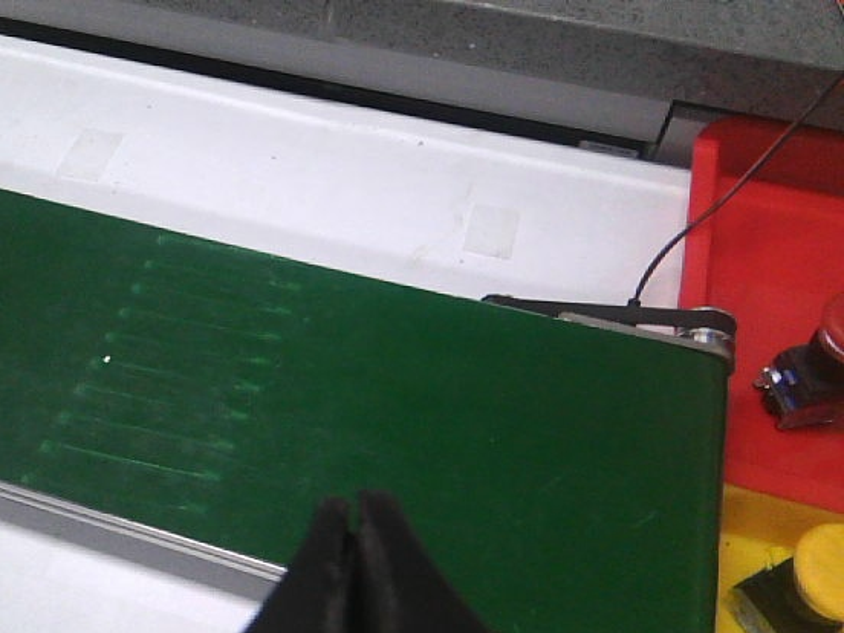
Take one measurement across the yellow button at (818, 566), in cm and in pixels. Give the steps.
Real span ≈ 3.2 cm
Endpoints: (818, 526), (818, 612)
Apparent span = 612 - 526 = 86 px
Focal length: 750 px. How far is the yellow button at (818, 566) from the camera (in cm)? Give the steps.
Depth = focal length · real span / apparent span = 750 · 3.2 / 86 = 27.9 cm
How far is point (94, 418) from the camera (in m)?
0.33
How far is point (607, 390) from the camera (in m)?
0.33
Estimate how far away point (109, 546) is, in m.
0.37
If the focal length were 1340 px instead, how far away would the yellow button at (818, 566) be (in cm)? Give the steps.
Depth = focal length · real span / apparent span = 1340 · 3.2 / 86 = 49.9 cm
